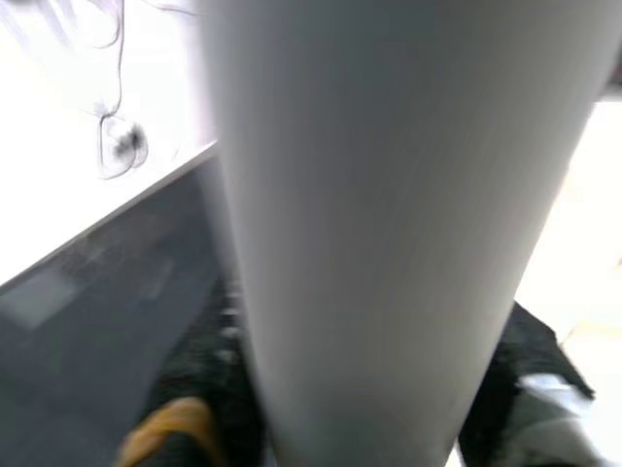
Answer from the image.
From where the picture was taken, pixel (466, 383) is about 5.6 centimeters away.
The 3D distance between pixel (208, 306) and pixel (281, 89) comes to 4.2 centimeters.
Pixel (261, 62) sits 4.1 centimeters from the camera.
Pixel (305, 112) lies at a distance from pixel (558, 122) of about 2.8 centimeters.
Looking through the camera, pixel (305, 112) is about 4.2 centimeters away.
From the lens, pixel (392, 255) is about 4.9 centimeters away.
